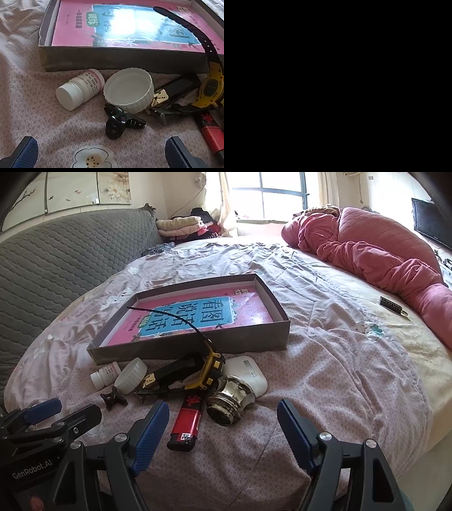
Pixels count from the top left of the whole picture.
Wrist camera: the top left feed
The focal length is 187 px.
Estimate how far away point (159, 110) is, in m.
0.17
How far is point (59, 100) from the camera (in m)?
0.18
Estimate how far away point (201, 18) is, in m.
0.34
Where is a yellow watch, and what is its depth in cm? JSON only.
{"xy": [212, 87], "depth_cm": 19.6}
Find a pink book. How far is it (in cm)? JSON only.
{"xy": [136, 26], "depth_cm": 27.7}
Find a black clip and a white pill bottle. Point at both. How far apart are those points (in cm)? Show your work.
Black clip: pixel (120, 120), depth ≈ 16.1 cm
White pill bottle: pixel (79, 90), depth ≈ 17.4 cm
Gap across the image ≈ 4.5 cm
Depth gap = 17.4 − 16.1 = 1.3 cm
Straight-line distance = √(gap across the image² + depth gap²) = √(4.5² + 1.3²) = 4.7 cm
